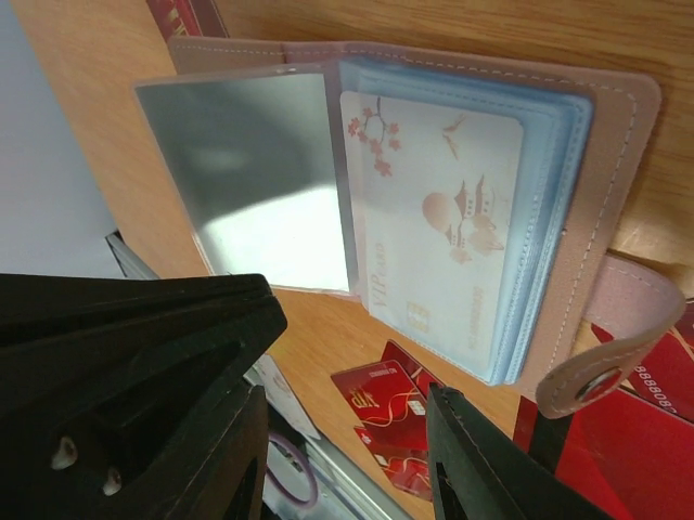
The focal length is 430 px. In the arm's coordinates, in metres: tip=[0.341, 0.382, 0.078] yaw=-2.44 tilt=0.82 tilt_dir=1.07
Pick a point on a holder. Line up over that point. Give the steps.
Holder: pixel (620, 141)
Where the gripper would land: (478, 288)
Error right in the image ≈ 0.018 m
Error up in the image ≈ 0.049 m
Image right, in the arm's axes = (cos(yaw), sin(yaw)) = (cos(-2.44), sin(-2.44)) = (-0.764, -0.645)
Image up, in the arm's axes = (-sin(yaw), cos(yaw)) = (0.645, -0.764)
Move = error right × image right + error up × image up = 0.018 × (-0.764, -0.645) + 0.049 × (0.645, -0.764) = (0.018, -0.049) m
Target = tip + move = (0.341, 0.382) + (0.018, -0.049) = (0.359, 0.333) m
Length of the move = √(0.018² + (-0.049)²) = 0.052 m
Lined up already (within 0.02 m)? 0.052 ≥ 0.02, so no
